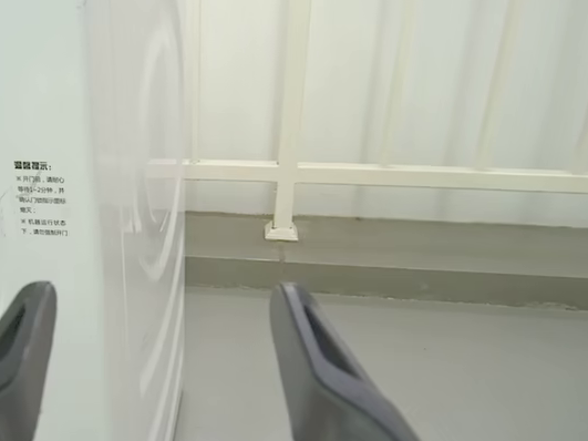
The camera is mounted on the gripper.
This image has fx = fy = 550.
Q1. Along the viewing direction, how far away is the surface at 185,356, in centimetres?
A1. approx. 96.8 cm

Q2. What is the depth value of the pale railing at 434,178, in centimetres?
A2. approx. 127.2 cm

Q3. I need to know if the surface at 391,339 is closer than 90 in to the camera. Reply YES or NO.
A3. YES

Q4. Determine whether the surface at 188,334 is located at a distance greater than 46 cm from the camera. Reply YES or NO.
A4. YES

